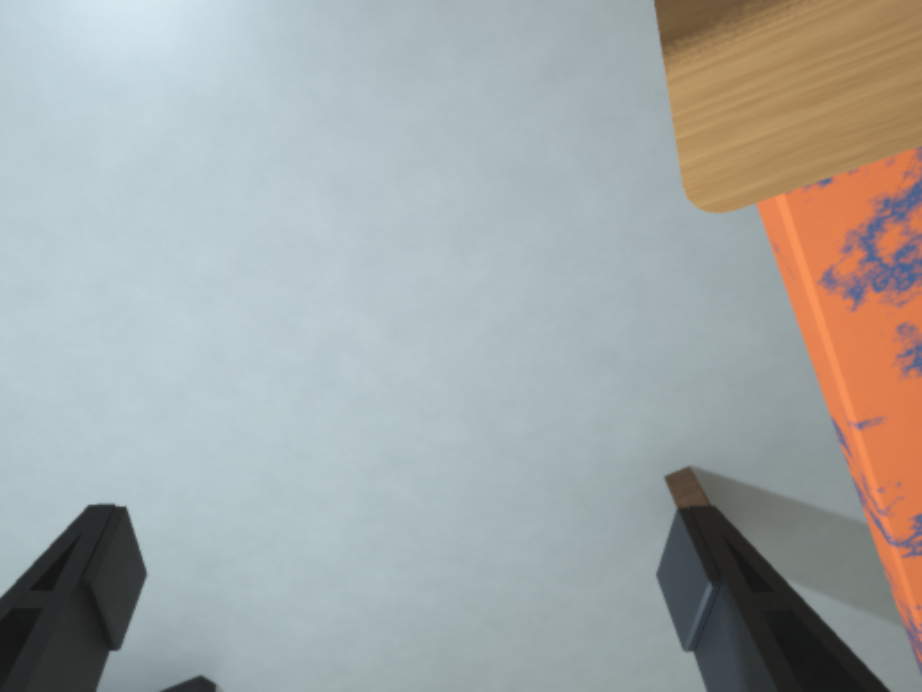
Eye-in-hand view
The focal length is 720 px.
Q: Which is nearer to the fingertips of the gripper, the point at (906,443) or the point at (698,52)?
a. the point at (906,443)
b. the point at (698,52)
A: b.
